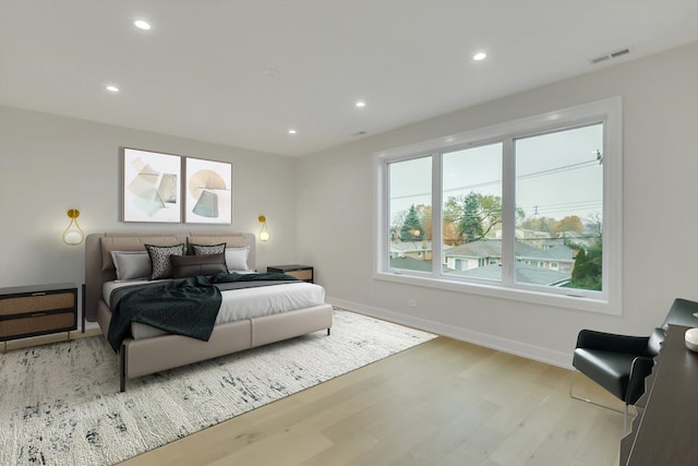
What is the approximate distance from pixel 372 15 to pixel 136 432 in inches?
118

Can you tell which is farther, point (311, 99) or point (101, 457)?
point (311, 99)

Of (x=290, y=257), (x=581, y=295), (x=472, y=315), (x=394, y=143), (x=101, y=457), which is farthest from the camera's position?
(x=290, y=257)

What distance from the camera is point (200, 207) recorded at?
5098mm

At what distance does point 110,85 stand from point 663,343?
14.5ft

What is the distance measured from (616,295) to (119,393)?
4.02 metres

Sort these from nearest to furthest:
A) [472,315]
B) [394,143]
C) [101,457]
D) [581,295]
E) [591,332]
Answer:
[101,457], [591,332], [581,295], [472,315], [394,143]

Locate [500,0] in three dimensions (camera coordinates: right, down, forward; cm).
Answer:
(91, -141, 204)

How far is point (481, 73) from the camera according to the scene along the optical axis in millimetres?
2961

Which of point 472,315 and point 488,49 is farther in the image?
point 472,315

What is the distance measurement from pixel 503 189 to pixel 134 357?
374 centimetres

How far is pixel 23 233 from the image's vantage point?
3842 mm

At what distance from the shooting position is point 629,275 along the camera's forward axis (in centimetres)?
276

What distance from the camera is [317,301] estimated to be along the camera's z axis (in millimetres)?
3832

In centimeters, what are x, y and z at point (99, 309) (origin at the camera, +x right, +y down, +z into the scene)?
(-287, 88, 387)

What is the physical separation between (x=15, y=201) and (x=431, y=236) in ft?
16.0

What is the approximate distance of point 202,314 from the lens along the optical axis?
2.91 m

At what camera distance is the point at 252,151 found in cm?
571

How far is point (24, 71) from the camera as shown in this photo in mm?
2918

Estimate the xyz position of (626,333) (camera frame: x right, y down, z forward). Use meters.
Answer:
(2.29, 0.83, 2.77)

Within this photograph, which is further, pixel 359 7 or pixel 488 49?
pixel 488 49

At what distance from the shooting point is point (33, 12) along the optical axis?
7.01ft

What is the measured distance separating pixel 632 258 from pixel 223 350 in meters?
3.57
